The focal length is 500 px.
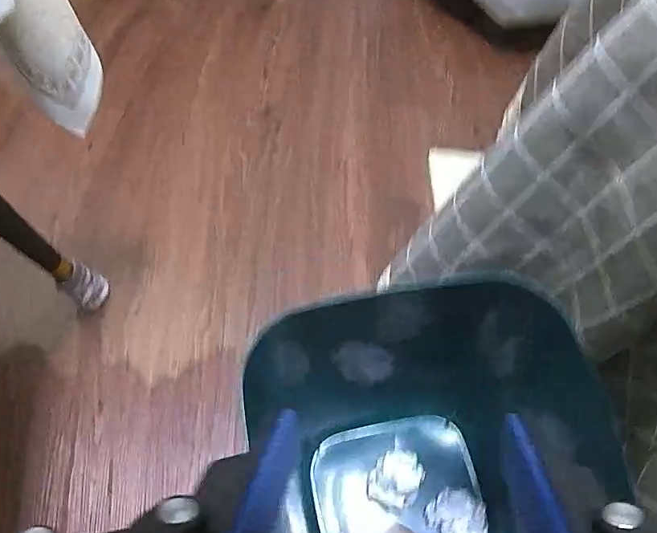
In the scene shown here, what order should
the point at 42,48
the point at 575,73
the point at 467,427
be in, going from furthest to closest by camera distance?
the point at 467,427 > the point at 42,48 > the point at 575,73

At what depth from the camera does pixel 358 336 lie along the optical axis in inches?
14.19

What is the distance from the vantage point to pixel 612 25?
21.2cm

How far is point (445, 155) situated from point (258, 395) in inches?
23.79

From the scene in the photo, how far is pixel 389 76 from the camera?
0.920 meters

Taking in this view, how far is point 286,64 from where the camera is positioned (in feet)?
3.081

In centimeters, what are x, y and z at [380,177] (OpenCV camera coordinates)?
(8.0, -14.0, 76.5)

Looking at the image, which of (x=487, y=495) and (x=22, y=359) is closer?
(x=487, y=495)

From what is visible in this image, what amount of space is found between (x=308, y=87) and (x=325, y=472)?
683 millimetres

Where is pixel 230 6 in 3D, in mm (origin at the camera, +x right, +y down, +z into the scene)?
(-263, -648, 1097)

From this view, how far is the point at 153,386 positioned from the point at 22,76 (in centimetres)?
38.7

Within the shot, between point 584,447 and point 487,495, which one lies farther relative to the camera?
point 487,495

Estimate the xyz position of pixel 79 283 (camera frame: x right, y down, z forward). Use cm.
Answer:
(-33.1, 1.9, 59.4)

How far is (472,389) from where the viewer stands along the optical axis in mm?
463

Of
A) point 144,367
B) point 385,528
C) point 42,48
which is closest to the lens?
point 42,48

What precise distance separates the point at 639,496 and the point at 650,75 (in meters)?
0.246

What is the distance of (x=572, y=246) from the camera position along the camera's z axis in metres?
0.286

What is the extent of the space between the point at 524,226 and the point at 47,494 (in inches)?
23.56

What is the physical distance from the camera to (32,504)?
18.94 inches

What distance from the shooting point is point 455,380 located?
470 mm

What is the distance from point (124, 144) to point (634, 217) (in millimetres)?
812

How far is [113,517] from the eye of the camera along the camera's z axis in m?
0.482

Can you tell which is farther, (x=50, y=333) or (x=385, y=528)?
(x=50, y=333)
